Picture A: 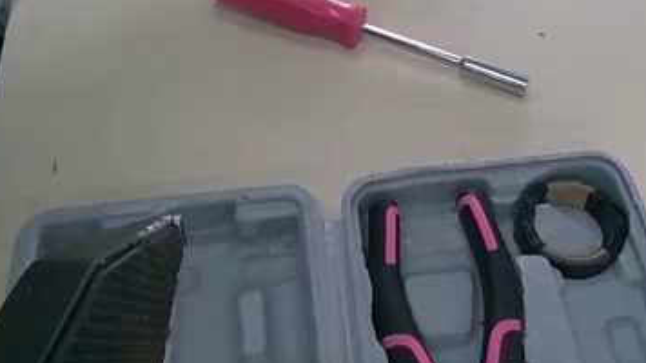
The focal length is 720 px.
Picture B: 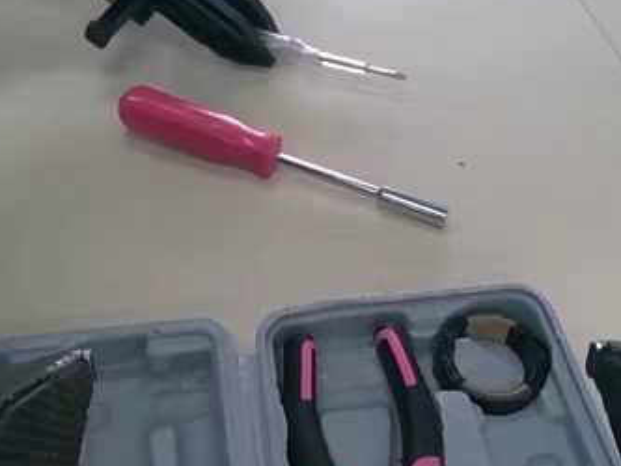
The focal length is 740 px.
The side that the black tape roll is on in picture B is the right.
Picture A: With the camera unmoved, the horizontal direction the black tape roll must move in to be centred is left.
